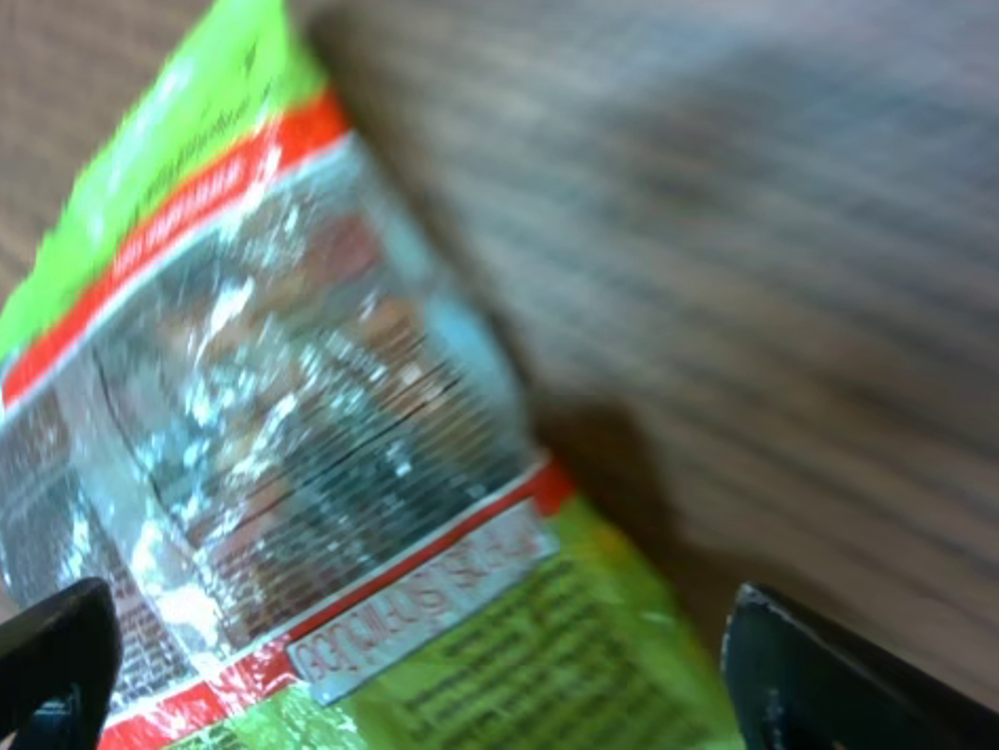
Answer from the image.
[request] Forward gap along the approach axis between gripper tips and the bag at (275, 455)? Reply in plain English.
[reply] The along-axis distance from the fingertips to the bag at (275, 455) works out to 32 millimetres.
[request] Tell me the horizontal and vertical moves to align the end effector with the bag at (275, 455). Reply in plain English.
[reply] The horizontal and vertical correction to target the bag at (275, 455) is 25 millimetres left and 6 millimetres up.
